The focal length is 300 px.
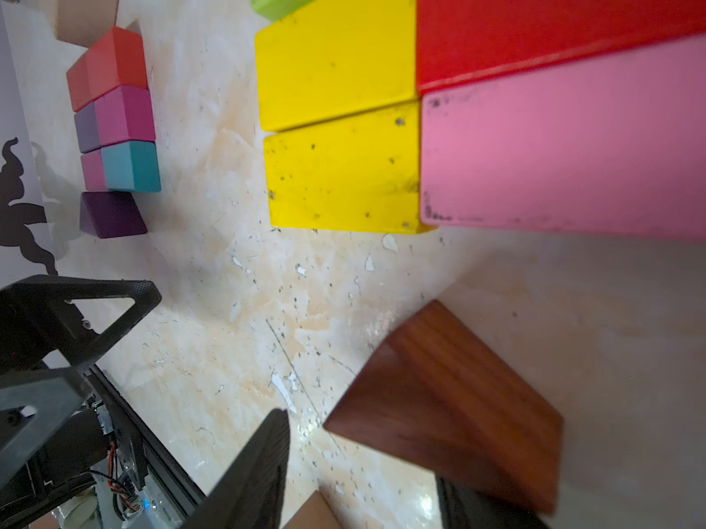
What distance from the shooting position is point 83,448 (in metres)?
0.358

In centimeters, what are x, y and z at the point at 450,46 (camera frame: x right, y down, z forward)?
(2.2, -4.5, 6.4)

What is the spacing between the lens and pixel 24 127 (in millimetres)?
518

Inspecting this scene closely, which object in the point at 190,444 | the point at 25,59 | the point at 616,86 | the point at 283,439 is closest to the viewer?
the point at 616,86

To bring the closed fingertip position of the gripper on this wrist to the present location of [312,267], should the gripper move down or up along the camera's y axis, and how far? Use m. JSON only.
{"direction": "up", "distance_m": 0.047}

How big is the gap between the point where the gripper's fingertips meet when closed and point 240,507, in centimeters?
4.3

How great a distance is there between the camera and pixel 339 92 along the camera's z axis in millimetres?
83

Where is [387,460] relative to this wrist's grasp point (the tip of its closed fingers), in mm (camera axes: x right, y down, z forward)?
(11, 23, 21)

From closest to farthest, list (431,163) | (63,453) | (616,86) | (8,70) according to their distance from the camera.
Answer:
1. (616,86)
2. (431,163)
3. (63,453)
4. (8,70)

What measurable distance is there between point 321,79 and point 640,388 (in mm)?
108

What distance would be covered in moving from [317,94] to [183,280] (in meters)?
0.167

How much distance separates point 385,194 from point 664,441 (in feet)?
0.268

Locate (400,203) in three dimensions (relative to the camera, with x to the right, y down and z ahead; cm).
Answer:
(1.3, -1.5, 7.8)

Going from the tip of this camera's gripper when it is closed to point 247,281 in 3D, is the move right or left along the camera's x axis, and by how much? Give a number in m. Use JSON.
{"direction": "left", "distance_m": 0.057}

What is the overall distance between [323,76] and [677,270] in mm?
95

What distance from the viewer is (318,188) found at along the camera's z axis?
0.309ft

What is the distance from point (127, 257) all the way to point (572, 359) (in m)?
0.327

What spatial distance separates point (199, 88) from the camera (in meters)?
0.153

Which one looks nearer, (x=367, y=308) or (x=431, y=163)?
(x=431, y=163)

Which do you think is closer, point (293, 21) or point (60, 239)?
point (293, 21)

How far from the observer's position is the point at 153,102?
0.611 ft

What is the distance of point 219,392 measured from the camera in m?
0.201

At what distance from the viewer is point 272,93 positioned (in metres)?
0.100

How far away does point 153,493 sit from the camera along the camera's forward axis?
33.4 centimetres

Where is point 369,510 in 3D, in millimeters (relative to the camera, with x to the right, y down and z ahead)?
(7, 97, 129)

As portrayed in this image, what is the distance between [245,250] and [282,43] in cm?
9.0
